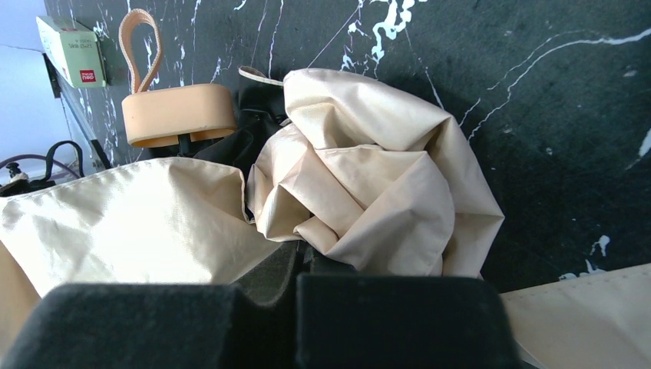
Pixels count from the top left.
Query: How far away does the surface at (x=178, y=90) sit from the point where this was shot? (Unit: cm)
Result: The surface at (x=178, y=90) sits about 16.0cm away.
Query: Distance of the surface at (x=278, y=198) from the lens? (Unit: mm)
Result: Roughly 107mm.
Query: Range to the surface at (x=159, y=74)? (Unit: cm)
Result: 25.1cm, roughly.
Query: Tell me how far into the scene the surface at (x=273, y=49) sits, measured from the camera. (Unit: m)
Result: It's about 0.147m away.
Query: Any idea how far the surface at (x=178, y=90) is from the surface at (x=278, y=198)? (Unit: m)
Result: It's about 0.093m.
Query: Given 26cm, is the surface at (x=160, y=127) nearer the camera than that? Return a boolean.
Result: True
